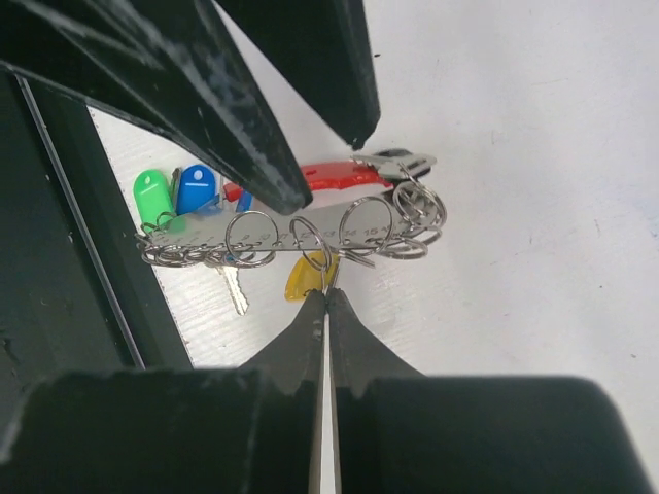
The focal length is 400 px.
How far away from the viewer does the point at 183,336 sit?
246 mm

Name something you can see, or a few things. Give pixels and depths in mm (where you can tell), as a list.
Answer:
- keyring (332,175)
- silver bar (273,235): 166 mm
- green key (151,193): 236 mm

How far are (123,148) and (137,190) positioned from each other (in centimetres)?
2.9

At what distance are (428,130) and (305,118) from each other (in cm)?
7.6

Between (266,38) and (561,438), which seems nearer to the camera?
(561,438)

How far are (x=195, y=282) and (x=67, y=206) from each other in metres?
0.09

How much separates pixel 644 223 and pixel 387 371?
0.26 m

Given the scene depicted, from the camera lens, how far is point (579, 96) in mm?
248

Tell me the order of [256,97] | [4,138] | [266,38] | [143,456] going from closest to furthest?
[143,456] < [256,97] < [266,38] < [4,138]

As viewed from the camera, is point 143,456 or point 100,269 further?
point 100,269

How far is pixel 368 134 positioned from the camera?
0.09m

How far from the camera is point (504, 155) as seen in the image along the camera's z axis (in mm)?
248

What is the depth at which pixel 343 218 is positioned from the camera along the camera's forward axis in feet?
0.50

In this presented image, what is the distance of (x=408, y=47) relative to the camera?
0.809 feet

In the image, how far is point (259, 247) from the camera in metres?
0.17

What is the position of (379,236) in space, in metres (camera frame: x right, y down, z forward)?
(0.018, -0.006, 0.148)

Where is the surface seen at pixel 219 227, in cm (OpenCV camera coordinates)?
(-4.9, -1.1, 17.8)

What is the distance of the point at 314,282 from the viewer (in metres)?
0.16
